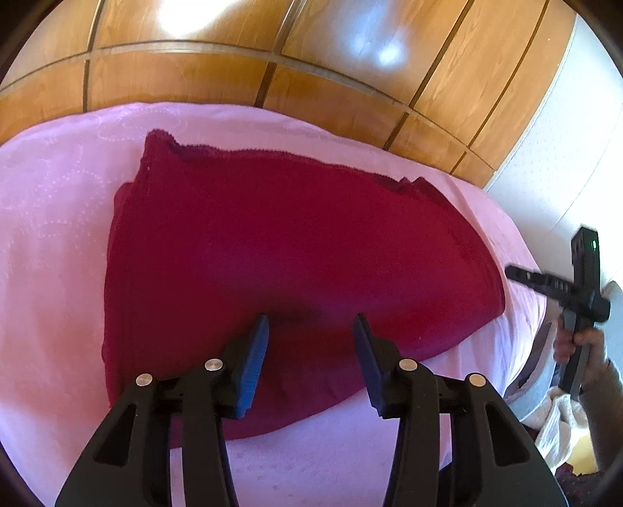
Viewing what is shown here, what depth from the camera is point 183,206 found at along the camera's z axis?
0.15 meters

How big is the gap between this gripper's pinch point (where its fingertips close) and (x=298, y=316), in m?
0.02

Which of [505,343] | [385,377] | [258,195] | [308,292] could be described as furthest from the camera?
[505,343]

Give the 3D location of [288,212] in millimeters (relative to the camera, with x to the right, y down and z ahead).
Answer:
(-19, -40, 199)

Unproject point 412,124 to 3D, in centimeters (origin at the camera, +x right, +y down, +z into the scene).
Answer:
(29.4, -39.6, 58.2)

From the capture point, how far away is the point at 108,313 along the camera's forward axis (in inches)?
3.75

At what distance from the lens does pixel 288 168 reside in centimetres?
24.0

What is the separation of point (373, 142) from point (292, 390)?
653 millimetres

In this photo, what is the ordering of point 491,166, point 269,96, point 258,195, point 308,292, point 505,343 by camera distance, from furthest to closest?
point 491,166, point 269,96, point 505,343, point 258,195, point 308,292

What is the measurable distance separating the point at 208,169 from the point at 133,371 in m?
0.17

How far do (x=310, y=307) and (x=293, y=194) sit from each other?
111 mm

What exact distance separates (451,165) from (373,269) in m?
0.84

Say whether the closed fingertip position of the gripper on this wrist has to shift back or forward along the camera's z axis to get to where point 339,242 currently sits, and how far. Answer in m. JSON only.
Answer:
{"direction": "forward", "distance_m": 0.071}

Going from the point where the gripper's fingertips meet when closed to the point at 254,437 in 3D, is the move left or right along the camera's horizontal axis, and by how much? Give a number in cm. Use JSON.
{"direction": "left", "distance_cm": 3.1}

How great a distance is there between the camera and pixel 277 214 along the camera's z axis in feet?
0.63

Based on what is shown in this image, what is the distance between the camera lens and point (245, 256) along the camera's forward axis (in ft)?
0.51

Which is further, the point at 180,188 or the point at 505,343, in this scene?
the point at 505,343

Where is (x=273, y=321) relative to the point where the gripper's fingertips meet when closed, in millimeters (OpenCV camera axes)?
(-22, 1, 8)

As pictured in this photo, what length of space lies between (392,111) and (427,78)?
0.15 meters

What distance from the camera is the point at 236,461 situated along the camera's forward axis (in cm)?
9.2

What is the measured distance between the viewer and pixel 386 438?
0.12 metres

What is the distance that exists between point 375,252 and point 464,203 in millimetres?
500

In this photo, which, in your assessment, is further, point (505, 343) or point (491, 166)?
point (491, 166)

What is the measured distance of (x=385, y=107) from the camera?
515 mm

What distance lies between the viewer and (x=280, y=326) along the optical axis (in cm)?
14.0

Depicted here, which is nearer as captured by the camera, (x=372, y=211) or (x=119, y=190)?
(x=119, y=190)

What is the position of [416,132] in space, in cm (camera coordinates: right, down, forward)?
(31.6, -38.7, 60.8)
